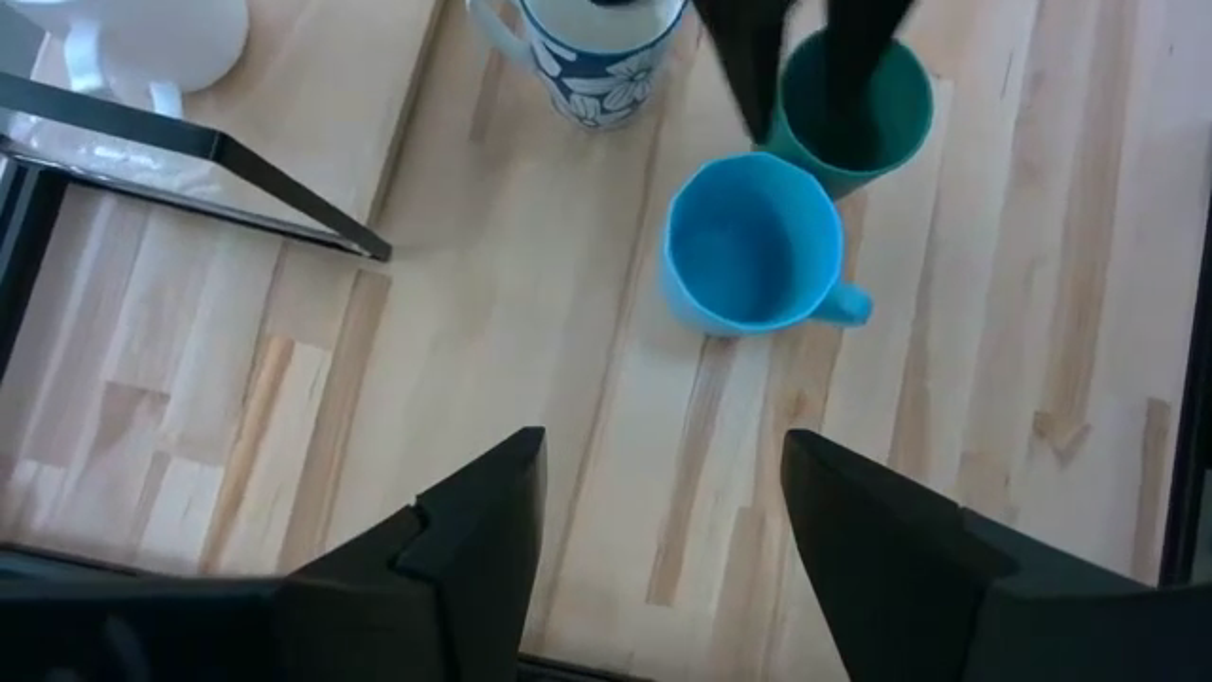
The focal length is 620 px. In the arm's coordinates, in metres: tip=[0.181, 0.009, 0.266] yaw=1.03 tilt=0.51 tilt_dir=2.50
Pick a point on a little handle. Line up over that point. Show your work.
Little handle: at (512, 46)
Where the gripper would land: (603, 448)
Error right in the picture: about -0.054 m
Error up in the picture: about 0.217 m
Picture right, in the arm's axes = (cos(yaw), sin(yaw)) = (cos(1.03), sin(1.03)) = (0.515, 0.857)
Picture up, in the arm's axes = (-sin(yaw), cos(yaw)) = (-0.857, 0.515)
Move = error right * picture right + error up * picture up = -0.054 * (0.515, 0.857) + 0.217 * (-0.857, 0.515) = (-0.214, 0.065) m
New position = tip + move = (0.181, 0.009) + (-0.214, 0.065) = (-0.033, 0.074) m
Length of the move = sqrt((-0.214)^2 + 0.065^2) = 0.224 m
Lined up to begin with (within 0.02 m)? 0.224 >= 0.02, so no
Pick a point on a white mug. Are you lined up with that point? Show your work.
White mug: at (161, 40)
Where the gripper would land: (603, 448)
Error right in the picture: about -0.217 m
Error up in the picture: about 0.192 m
Picture right, in the arm's axes = (cos(yaw), sin(yaw)) = (cos(1.03), sin(1.03)) = (0.515, 0.857)
Picture up, in the arm's axes = (-sin(yaw), cos(yaw)) = (-0.857, 0.515)
Move = error right * picture right + error up * picture up = -0.217 * (0.515, 0.857) + 0.192 * (-0.857, 0.515) = (-0.276, -0.087) m
New position = tip + move = (0.181, 0.009) + (-0.276, -0.087) = (-0.095, -0.078) m
Length of the move = sqrt((-0.276)^2 + (-0.087)^2) = 0.289 m
Lined up (within 0.02 m)? 0.289 >= 0.02, so no
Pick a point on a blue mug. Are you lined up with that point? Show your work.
Blue mug: at (754, 235)
Where the gripper would land: (603, 448)
Error right in the picture: about 0.090 m
Error up in the picture: about 0.128 m
Picture right, in the arm's axes = (cos(yaw), sin(yaw)) = (cos(1.03), sin(1.03)) = (0.515, 0.857)
Picture up, in the arm's axes = (-sin(yaw), cos(yaw)) = (-0.857, 0.515)
Move = error right * picture right + error up * picture up = 0.090 * (0.515, 0.857) + 0.128 * (-0.857, 0.515) = (-0.063, 0.143) m
New position = tip + move = (0.181, 0.009) + (-0.063, 0.143) = (0.118, 0.152) m
Length of the move = sqrt((-0.063)^2 + 0.143^2) = 0.156 m
Lined up (within 0.02 m)? 0.156 >= 0.02, so no
